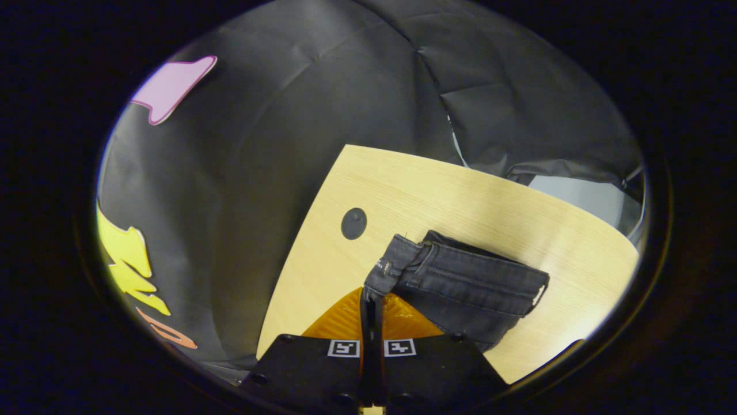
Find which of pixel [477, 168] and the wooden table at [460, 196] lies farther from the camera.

That would be pixel [477, 168].

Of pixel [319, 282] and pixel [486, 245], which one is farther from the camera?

pixel [319, 282]

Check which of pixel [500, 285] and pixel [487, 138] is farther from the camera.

Probably pixel [487, 138].

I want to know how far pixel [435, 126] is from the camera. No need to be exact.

21 inches or so.

